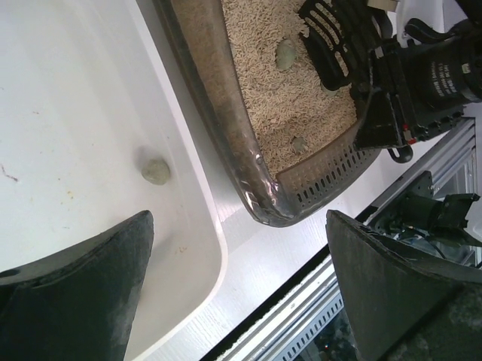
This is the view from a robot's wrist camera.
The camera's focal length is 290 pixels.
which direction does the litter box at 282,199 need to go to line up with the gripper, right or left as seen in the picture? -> left
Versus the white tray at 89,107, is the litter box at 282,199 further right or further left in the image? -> right
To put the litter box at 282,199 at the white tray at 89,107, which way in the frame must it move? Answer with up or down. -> up
